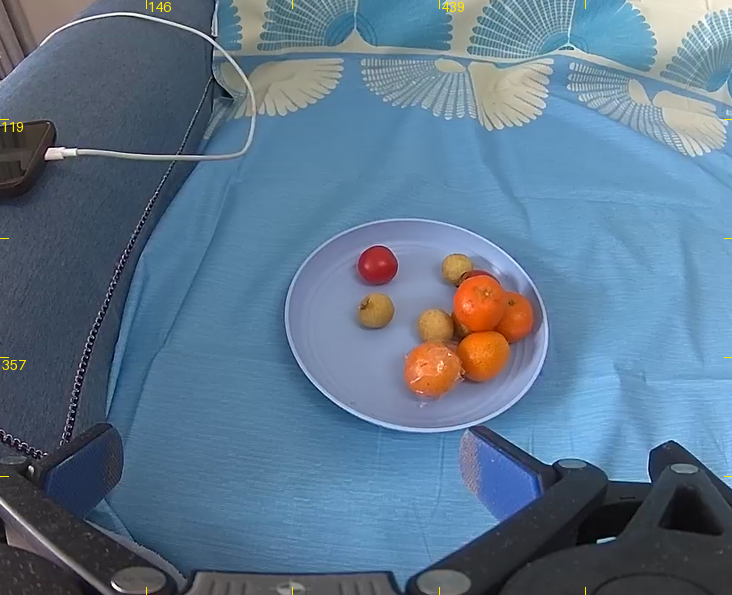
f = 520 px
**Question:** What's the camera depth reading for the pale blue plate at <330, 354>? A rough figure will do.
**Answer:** 373 millimeters

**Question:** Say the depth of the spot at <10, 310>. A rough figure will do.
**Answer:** 257 millimeters

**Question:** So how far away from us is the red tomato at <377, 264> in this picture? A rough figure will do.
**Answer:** 410 millimeters

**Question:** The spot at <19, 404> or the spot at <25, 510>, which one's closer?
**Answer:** the spot at <25, 510>

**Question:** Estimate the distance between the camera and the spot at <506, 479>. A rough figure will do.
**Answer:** 116 millimeters

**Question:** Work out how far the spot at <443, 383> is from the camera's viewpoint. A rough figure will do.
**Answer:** 337 millimeters

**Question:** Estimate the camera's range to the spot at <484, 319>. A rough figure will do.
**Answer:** 352 millimeters

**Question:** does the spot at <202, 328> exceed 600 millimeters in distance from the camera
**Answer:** no

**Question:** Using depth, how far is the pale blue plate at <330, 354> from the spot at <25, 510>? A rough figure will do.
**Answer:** 307 millimeters

